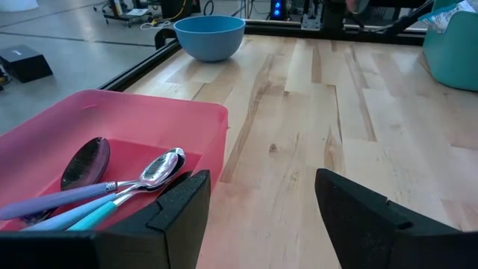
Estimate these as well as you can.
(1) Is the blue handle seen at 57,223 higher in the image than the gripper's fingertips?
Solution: No.
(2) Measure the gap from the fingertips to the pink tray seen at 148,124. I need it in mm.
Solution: The gap from the gripper tips to the pink tray is around 216 millimetres.
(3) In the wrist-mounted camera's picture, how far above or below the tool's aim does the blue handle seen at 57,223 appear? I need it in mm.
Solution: In the gripper frame, the vertical correction needed to align with the blue handle seen at 57,223 is 76 millimetres down.
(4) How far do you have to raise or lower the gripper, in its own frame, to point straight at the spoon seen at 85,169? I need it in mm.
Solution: The up/down move of the end effector in its own frame that lines it up with the spoon seen at 85,169 is 59 millimetres down.
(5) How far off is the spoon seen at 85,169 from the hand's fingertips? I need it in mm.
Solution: Straight-line range from the fingertips to the spoon seen at 85,169: 216 millimetres.
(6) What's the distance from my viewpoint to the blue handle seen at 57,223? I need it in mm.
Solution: The picture puts the blue handle seen at 57,223 at a depth of 192 millimetres.
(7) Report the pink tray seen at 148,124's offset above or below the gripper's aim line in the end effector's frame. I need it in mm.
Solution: For the arm to point straight at the pink tray seen at 148,124, its up/down shift in the gripper frame is 28 millimetres down.
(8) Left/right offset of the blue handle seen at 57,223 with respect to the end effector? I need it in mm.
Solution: To be in line with the blue handle seen at 57,223, the fingertips should slide 158 millimetres left.
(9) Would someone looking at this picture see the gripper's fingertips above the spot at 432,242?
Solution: Yes.
